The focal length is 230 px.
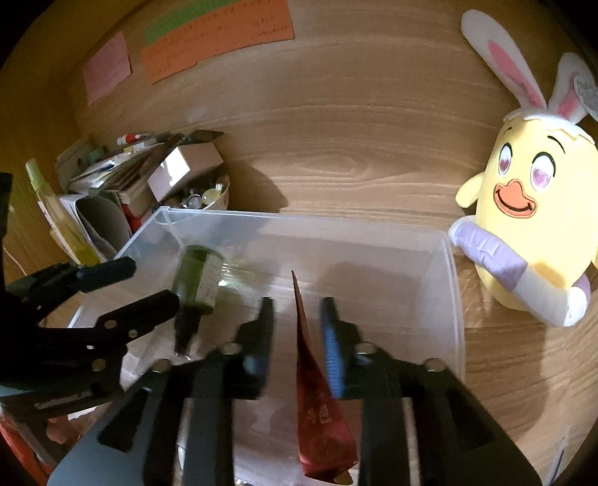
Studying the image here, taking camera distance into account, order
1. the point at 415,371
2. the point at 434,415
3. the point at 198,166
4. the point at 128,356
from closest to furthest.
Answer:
the point at 434,415
the point at 415,371
the point at 128,356
the point at 198,166

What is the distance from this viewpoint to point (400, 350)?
154 mm

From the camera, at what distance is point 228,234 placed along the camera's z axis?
19.8 cm

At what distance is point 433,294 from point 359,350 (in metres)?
0.09

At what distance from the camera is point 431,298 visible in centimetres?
13.8

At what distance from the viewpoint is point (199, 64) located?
19.1 cm

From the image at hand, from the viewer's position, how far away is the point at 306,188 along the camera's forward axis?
285mm

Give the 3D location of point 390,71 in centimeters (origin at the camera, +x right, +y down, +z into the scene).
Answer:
(9.3, -17.2, 16.2)

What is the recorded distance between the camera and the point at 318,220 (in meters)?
0.16

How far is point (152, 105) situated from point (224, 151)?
141mm

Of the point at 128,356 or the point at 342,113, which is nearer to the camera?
the point at 128,356

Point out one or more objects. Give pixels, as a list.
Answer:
- red envelope (318, 404)

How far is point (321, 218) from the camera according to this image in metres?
0.16

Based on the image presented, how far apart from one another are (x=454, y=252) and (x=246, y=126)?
10.99 inches

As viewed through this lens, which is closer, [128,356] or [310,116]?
[128,356]

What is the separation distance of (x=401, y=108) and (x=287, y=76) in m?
0.12

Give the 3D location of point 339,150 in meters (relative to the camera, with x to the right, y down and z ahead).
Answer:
(0.051, -0.110, 0.240)

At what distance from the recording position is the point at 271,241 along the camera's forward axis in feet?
0.62
